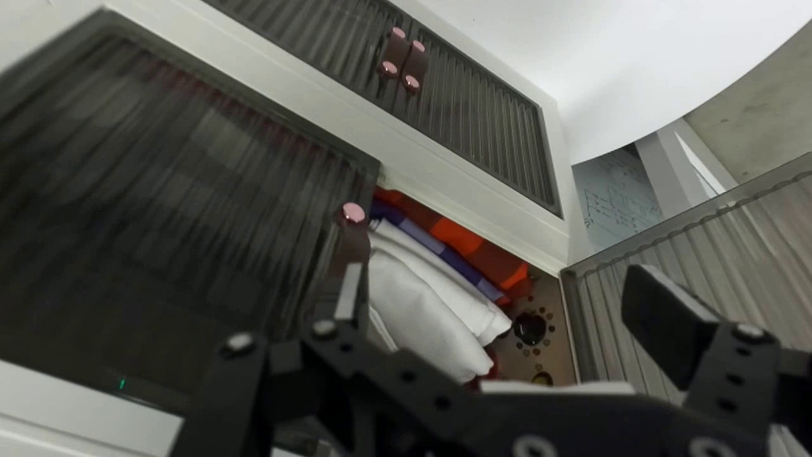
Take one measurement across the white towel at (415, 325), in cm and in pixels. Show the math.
Physical size ≈ 5.2 cm
Edges: (395, 343), (442, 301)
Apparent size = √((442 − 395)² + (343 − 301)²) = 63 px
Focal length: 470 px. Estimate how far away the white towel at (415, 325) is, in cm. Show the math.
Depth = focal length × physical size ÷ apparent size = 470 × 5.2 ÷ 63 = 38.8 cm
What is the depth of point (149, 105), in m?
0.266
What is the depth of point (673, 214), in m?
0.790
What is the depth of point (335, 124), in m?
0.334
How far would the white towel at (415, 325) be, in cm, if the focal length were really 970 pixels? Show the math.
Depth = focal length × physical size ÷ apparent size = 970 × 5.2 ÷ 63 = 80.1 cm
